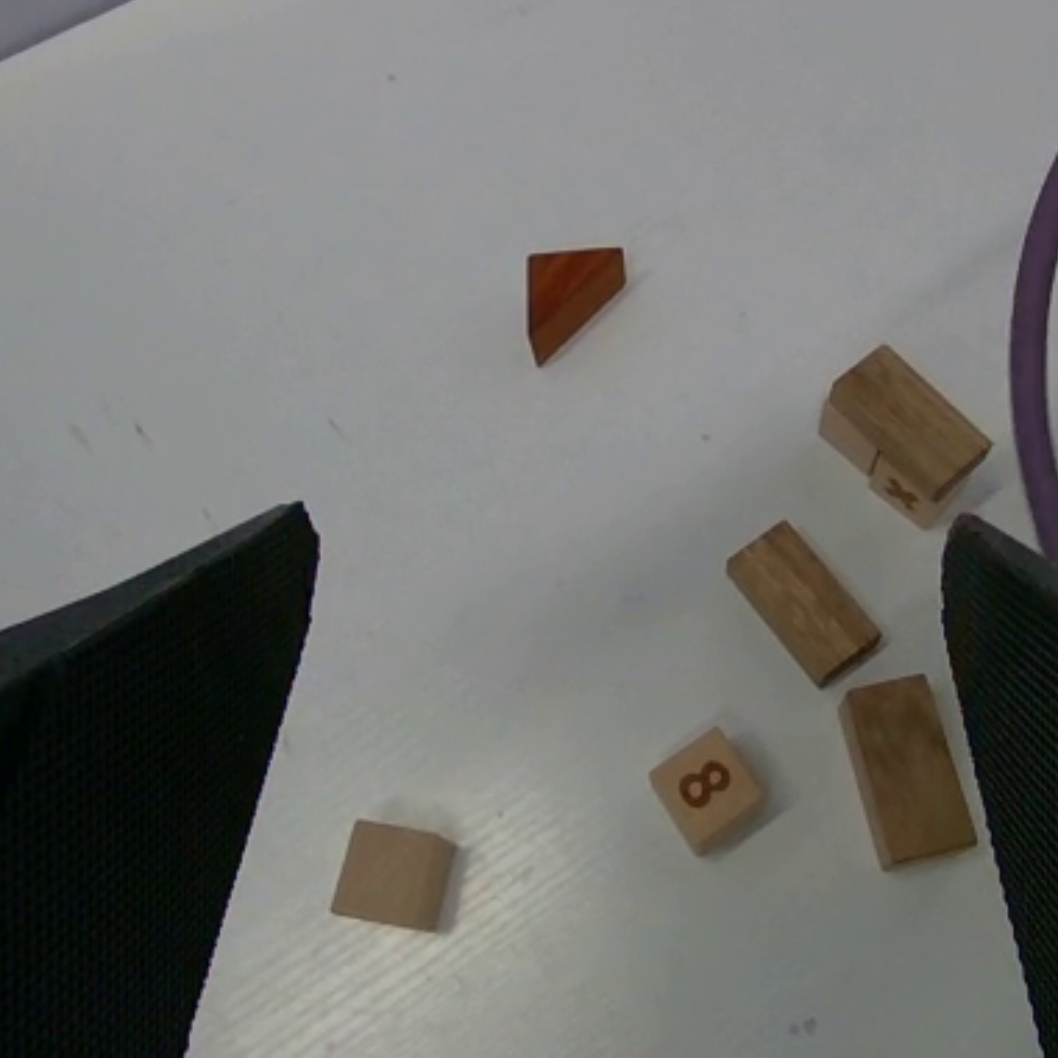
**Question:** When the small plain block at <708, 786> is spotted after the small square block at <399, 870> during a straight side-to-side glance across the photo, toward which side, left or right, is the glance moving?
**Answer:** Right.

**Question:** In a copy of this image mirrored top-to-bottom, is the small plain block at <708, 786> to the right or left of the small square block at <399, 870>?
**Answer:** Right.

